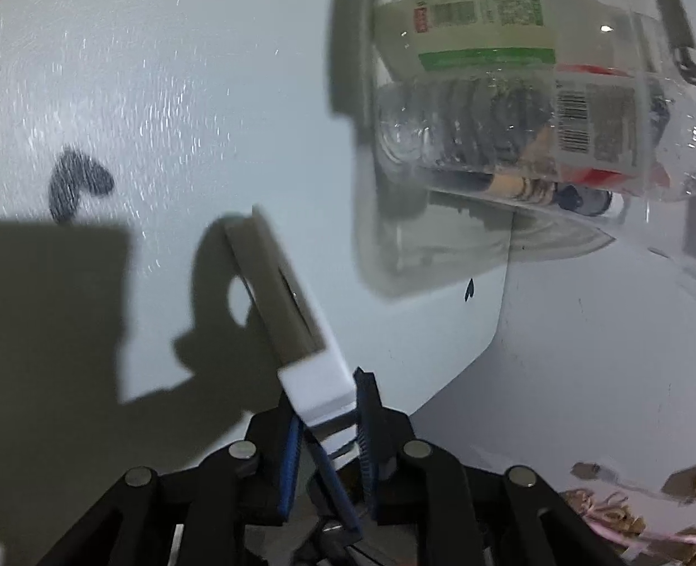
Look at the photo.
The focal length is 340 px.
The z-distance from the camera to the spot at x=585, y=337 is 0.359 m.
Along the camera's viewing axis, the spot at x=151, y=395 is 0.091 m out.
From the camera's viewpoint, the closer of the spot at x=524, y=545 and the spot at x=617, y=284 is the spot at x=524, y=545.
